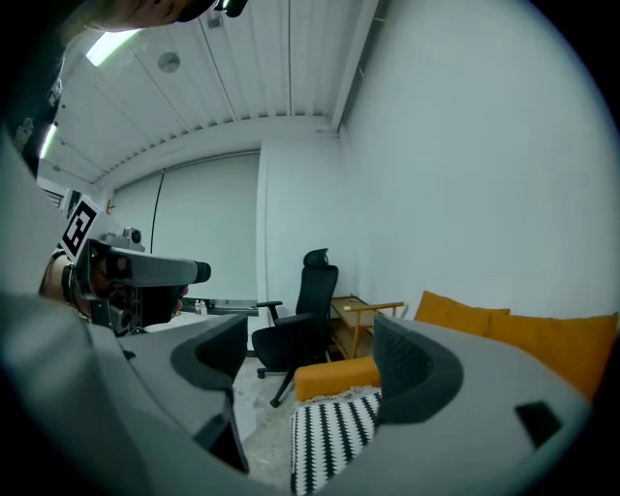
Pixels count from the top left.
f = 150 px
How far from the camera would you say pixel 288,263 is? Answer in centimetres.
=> ~141.5 centimetres.
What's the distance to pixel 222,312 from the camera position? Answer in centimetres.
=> ~157.5 centimetres.
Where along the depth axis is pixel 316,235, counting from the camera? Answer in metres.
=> ~1.452 metres.
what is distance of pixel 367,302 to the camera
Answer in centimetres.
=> ~118.7 centimetres.
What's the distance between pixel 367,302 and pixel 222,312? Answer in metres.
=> ~1.665 metres.
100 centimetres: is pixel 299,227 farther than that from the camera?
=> Yes.
